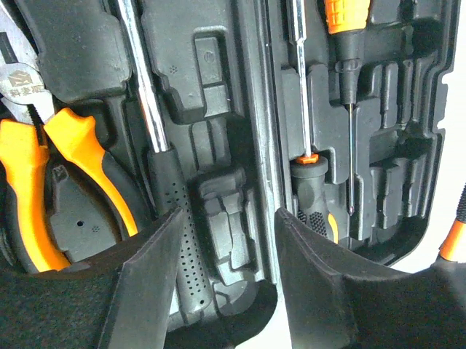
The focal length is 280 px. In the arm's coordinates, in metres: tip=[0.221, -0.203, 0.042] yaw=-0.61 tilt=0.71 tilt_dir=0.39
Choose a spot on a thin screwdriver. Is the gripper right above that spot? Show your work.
Thin screwdriver: at (346, 14)
Where the gripper would land: (222, 209)
Offset right in the image ≈ 0.075 m
Offset up in the image ≈ 0.102 m
Image right, in the arm's axes = (cos(yaw), sin(yaw)) = (cos(-0.61), sin(-0.61)) = (0.820, -0.573)
Image up, in the arm's axes = (-sin(yaw), cos(yaw)) = (0.573, 0.820)
Move = offset right · image right + offset up · image up = 0.075 · (0.820, -0.573) + 0.102 · (0.573, 0.820) = (0.120, 0.041) m
New position = tip + move = (0.221, -0.203) + (0.120, 0.041) = (0.341, -0.162) m
Distance to move = √(0.120² + 0.041²) = 0.127 m
Lined up (within 0.02 m)? 0.127 ≥ 0.02, so no
